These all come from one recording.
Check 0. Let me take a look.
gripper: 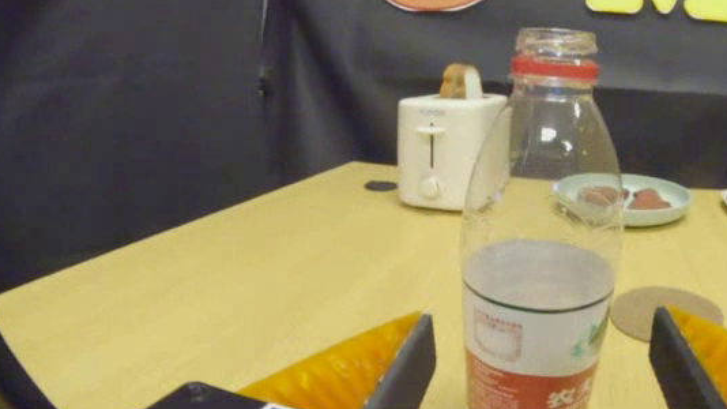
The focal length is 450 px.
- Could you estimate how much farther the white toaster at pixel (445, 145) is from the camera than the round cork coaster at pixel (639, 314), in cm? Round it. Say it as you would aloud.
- twenty-six centimetres
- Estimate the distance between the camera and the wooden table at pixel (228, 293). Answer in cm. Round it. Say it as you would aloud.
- thirty-six centimetres
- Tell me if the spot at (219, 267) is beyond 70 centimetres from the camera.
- no
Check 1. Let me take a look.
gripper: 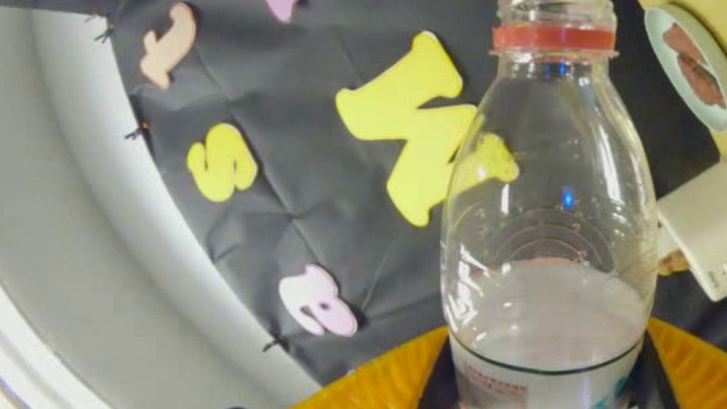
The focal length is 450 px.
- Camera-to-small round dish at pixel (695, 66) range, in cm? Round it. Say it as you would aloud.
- thirty-eight centimetres
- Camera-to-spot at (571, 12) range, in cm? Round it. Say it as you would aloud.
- eight centimetres
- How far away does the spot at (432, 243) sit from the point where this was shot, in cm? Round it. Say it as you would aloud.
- ninety centimetres
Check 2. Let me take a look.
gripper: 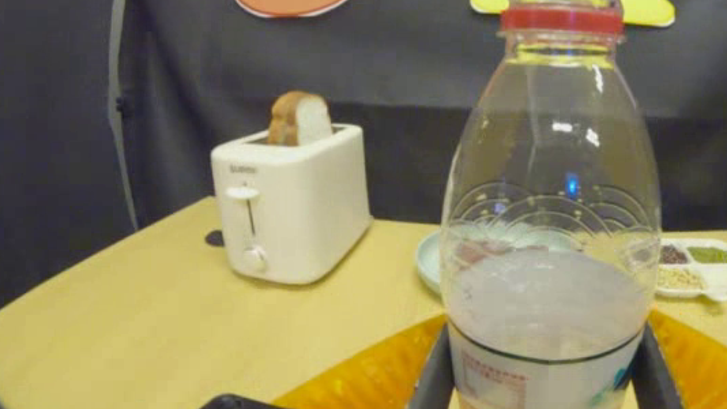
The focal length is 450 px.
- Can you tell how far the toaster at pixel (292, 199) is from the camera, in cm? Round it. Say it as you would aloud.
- forty-one centimetres
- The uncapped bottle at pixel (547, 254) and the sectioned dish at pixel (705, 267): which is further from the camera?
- the sectioned dish
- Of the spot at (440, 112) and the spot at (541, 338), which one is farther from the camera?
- the spot at (440, 112)
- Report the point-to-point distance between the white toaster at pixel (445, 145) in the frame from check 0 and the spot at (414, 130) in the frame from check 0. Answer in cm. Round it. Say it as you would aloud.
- four centimetres
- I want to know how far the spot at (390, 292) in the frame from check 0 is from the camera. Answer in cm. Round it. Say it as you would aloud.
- thirty-seven centimetres
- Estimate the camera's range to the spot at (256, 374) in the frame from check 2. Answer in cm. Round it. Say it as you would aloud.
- thirty-one centimetres
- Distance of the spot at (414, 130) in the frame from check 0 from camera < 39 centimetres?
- no
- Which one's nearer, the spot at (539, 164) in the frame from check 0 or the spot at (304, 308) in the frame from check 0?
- the spot at (539, 164) in the frame from check 0
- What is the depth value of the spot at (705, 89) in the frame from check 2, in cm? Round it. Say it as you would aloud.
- fifty centimetres
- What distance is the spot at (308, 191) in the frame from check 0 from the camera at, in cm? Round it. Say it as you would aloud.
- sixty-six centimetres
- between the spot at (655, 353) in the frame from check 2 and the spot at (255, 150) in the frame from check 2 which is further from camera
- the spot at (255, 150) in the frame from check 2
